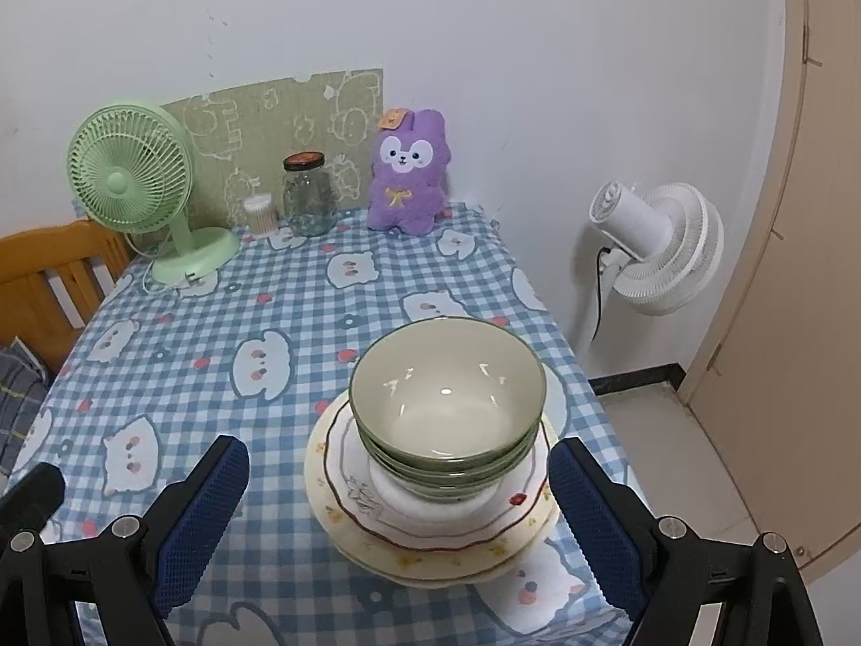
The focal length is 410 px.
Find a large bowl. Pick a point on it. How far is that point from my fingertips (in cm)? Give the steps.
Where the fingertips would meet: at (401, 442), depth ~ 12.9 cm
Large bowl: at (446, 394), depth ~ 29.6 cm
Forward = object depth - fingertip depth = 29.6 - 12.9 = 16.7 cm
Right of the fingertips ~ 3.5 cm
Down from the fingertips ~ 1.0 cm
Straight-line distance = sqrt(forward**2 + right**2 + down**2) = sqrt(16.7**2 + 3.5**2 + 1.0**2) = 17.1 cm
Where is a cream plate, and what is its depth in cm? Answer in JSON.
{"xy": [373, 549], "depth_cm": 25.4}
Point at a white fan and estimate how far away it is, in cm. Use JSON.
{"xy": [667, 235], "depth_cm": 64.5}
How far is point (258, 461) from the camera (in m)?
0.362
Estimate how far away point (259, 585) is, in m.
0.267
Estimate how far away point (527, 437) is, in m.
0.227
